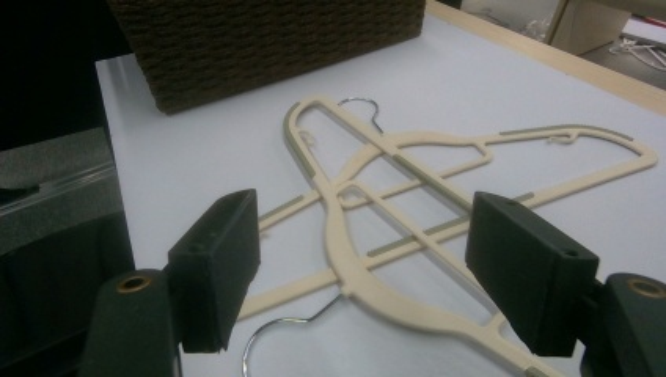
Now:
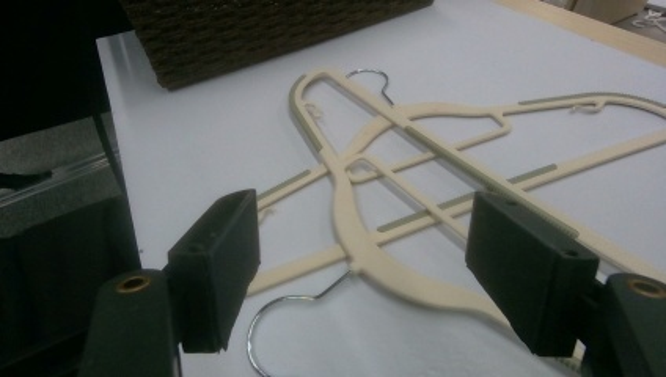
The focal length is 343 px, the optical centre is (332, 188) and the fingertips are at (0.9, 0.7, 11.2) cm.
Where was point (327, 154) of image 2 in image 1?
[320, 180]
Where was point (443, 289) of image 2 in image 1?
[429, 312]
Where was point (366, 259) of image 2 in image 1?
[357, 283]
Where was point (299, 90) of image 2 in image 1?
[293, 117]
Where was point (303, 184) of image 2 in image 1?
[297, 209]
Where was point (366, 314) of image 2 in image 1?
[357, 337]
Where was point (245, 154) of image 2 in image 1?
[241, 179]
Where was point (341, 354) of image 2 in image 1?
[333, 375]
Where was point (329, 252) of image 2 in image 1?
[320, 275]
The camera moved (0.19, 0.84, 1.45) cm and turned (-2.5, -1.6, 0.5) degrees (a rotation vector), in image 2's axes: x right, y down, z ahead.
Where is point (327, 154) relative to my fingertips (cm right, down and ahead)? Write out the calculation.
Same point in image 1: (320, 180)
Lens distortion: small
Without the rotation = (320, 180) rotated by (2.5, 1.6, -0.5) degrees = (329, 165)
Shift in y = 165 - 154 = 11 px
Pixels from centre = 165 - 188 = -23 px
Depth = (focal length * move down - pixels from centre * move ahead) / shift = (343 * 0.84 - (-23) * 1.45) / 11 = (288.12 - (-33.35)) / 11 = 321.47 / 11 = 29.2 cm
Right of the camera = (x - centre x) * depth / focal length = (327 - 332) * 29.2 / 343 = -0.4 cm
Down from the camera = (y - centre y) * depth / focal length = (154 - 188) * 29.2 / 343 = -2.9 cm
Offset = (right, down, depth) - fingertips = (-0.4, -2.9, 29.2) - (0.9, 0.7, 11.2) = (-1.3, -3.6, 18.0) cm
Between the fingers? no
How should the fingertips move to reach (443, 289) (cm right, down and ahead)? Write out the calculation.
Same point in image 1: (429, 312)
Lens distortion: small
Without the rotation = (429, 312) rotated by (2.5, 1.6, -0.5) degrees = (439, 295)
Shift in y = 295 - 289 = 6 px, too small to triangulate
Depth ~ 20.6 cm
Right of the camera = (x - centre x) * depth / focal length = (443 - 332) * 20.6 / 343 = 6.7 cm
Down from the camera = (y - centre y) * depth / focal length = (289 - 188) * 20.6 / 343 = 6.1 cm
Offset = (right, down, depth) - fingertips = (6.7, 6.1, 20.6) - (0.9, 0.7, 11.2) = (5.8, 5.4, 9.4) cm
Between the fingers? no
